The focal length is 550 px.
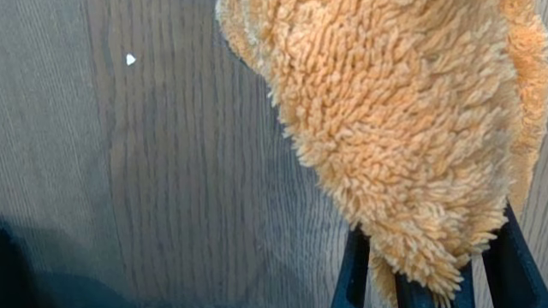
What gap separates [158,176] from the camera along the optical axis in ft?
1.537

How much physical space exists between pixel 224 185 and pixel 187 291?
0.117 metres

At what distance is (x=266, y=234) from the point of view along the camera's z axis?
1.550 feet

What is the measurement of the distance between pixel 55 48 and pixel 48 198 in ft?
0.428

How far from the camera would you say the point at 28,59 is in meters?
0.446

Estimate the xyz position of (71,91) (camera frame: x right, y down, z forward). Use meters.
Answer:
(-0.149, -0.046, 0.451)

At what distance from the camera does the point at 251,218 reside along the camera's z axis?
1.538 feet

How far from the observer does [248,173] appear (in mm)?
451

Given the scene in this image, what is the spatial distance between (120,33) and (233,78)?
0.278ft

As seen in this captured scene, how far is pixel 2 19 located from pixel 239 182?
203mm

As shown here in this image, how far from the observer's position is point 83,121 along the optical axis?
460 mm

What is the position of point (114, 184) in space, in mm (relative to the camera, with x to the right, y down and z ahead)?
(-127, 25, 479)

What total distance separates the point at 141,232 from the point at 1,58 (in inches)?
6.63

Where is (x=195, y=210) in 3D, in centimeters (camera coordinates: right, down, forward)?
(-6.3, 4.7, 47.5)

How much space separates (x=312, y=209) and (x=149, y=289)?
0.173 meters

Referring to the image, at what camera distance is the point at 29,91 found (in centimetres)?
45.8

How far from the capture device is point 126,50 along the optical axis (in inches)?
16.86

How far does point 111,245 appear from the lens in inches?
19.93
